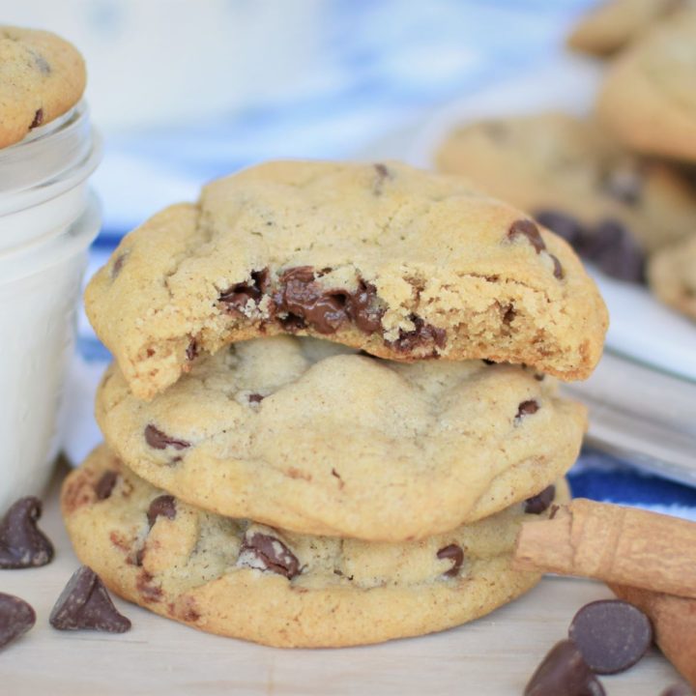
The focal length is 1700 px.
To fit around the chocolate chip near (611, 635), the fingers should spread 1.2 cm.
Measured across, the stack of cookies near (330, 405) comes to 7.8 cm.
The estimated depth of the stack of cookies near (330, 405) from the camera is 25.8 cm.
